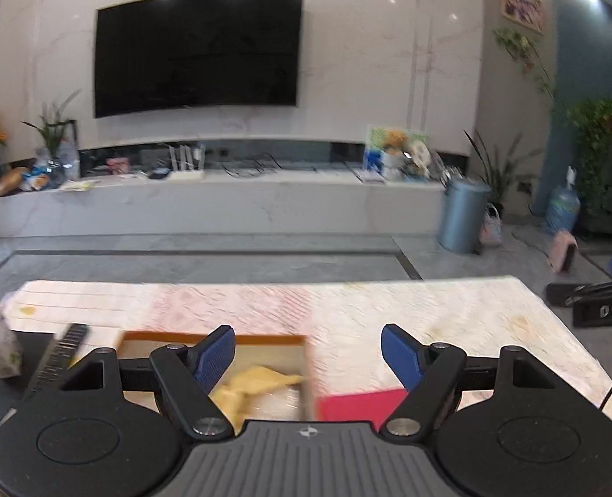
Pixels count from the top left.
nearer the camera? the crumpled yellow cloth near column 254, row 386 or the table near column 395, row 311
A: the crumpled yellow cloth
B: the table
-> A: the crumpled yellow cloth
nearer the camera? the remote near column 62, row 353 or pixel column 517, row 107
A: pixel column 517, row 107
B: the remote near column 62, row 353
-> B: the remote near column 62, row 353
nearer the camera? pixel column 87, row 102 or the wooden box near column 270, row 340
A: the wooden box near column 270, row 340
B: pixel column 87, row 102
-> A: the wooden box near column 270, row 340
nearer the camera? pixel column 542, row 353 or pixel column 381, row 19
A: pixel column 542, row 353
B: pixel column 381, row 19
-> A: pixel column 542, row 353
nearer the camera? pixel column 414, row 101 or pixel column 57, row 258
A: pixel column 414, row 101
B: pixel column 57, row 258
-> B: pixel column 57, row 258
